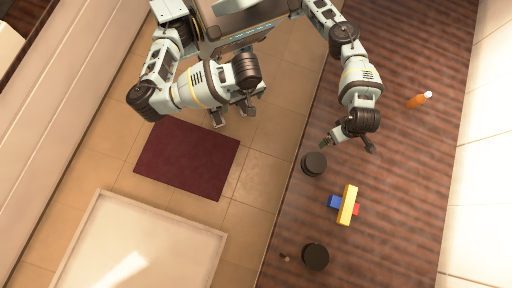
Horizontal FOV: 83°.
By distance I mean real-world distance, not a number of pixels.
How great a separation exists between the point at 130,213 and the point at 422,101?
5.987ft

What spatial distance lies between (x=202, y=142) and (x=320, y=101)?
1.058 meters

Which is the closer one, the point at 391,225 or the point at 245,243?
the point at 391,225

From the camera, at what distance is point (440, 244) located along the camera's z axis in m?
1.252

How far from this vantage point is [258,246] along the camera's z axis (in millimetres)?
2019

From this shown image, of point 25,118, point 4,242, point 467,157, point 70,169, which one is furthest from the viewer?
point 70,169

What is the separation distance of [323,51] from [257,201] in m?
1.365

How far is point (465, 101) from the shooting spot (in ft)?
4.856

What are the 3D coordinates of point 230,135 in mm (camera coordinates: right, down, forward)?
(-192, -64, 2188)

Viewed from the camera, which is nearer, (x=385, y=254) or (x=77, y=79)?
(x=385, y=254)

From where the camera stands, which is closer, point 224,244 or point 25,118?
point 25,118

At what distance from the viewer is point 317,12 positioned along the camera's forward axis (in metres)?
0.996

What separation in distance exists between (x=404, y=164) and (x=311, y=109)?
1.608 feet

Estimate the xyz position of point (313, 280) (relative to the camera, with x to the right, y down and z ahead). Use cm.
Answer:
(23.0, 54.6, 116.2)

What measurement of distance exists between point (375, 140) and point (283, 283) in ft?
2.436

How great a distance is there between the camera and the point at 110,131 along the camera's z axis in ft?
6.888

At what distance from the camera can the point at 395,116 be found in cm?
137.6

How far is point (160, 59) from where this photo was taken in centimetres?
87.8

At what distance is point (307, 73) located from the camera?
2.383 metres

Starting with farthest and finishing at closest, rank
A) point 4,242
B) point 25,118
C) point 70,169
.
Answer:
point 70,169, point 4,242, point 25,118

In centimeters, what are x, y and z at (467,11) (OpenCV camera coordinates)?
(114.7, -71.8, 157.5)

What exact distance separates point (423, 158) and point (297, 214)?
65.2 cm

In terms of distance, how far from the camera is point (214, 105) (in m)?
0.770
